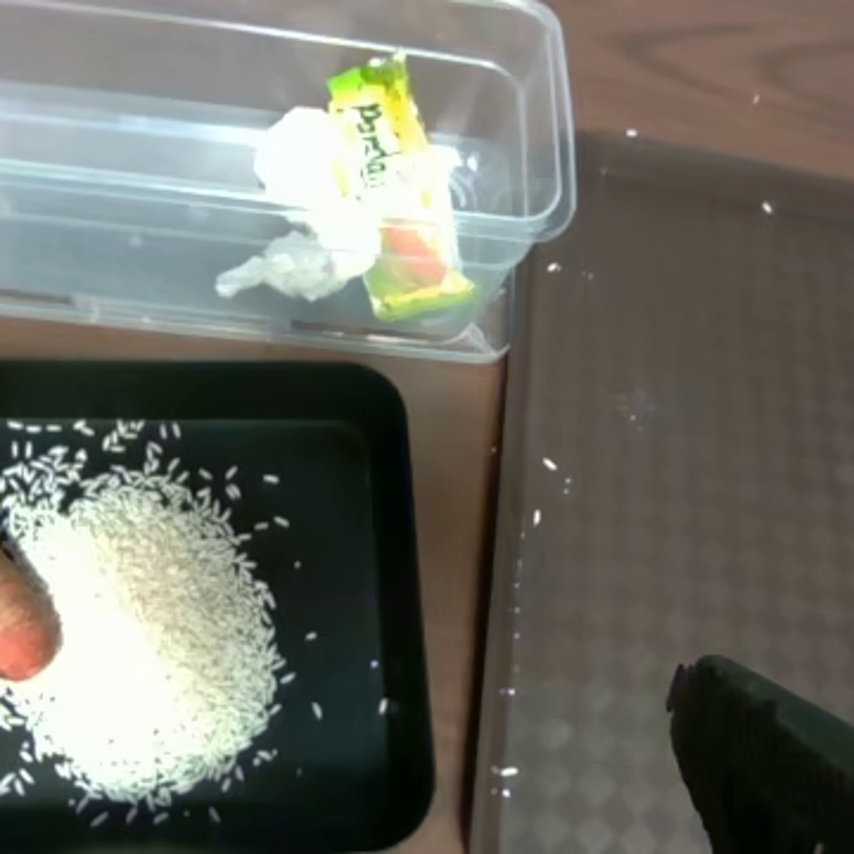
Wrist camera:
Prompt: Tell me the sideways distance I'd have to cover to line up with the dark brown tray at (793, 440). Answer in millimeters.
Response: right: 231 millimeters

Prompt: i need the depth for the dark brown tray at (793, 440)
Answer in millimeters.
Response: about 379 millimeters

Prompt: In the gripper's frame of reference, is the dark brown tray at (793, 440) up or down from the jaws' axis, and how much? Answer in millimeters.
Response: down: 99 millimeters

